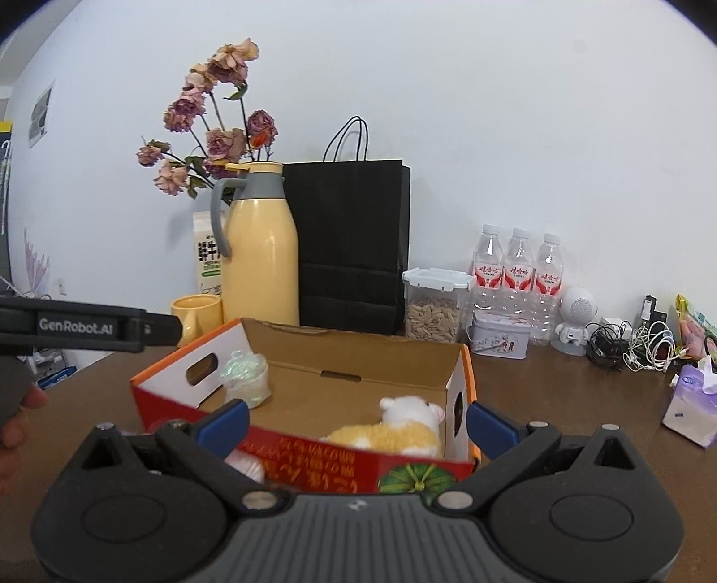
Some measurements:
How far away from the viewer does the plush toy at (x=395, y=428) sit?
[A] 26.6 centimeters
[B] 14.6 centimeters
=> [A]
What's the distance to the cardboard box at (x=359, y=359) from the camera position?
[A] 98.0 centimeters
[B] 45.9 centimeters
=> [B]
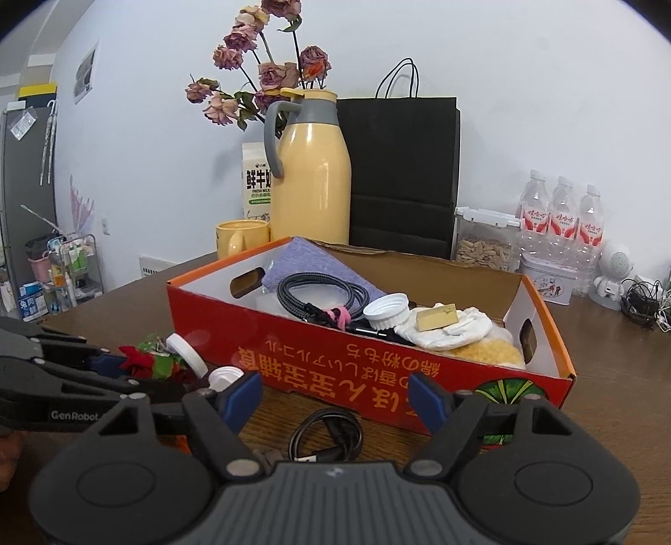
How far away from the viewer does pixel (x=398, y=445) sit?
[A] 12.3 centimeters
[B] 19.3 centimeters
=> [B]
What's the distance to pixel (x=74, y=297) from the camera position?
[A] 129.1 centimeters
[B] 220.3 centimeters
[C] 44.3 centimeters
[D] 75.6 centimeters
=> [A]
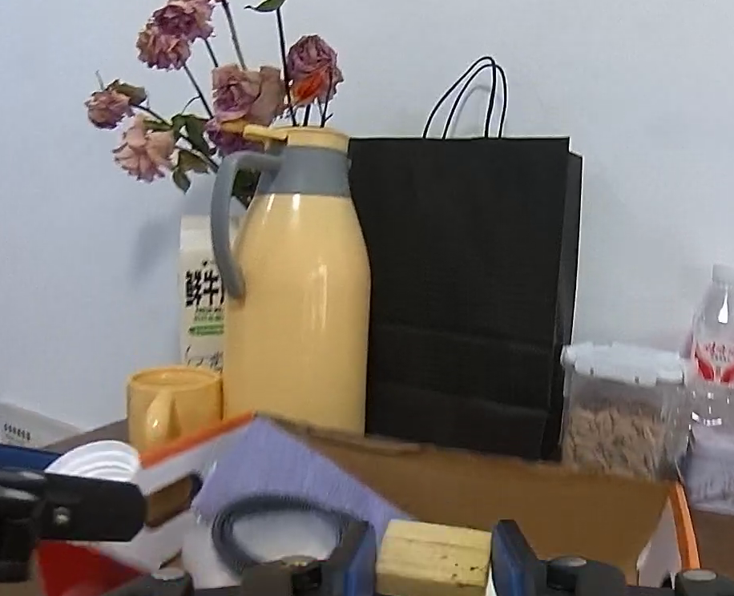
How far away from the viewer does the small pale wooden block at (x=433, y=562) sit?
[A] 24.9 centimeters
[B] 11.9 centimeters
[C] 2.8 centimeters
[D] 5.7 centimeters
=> [B]
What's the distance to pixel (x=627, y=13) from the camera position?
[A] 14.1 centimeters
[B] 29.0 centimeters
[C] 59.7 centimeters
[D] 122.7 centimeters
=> [C]
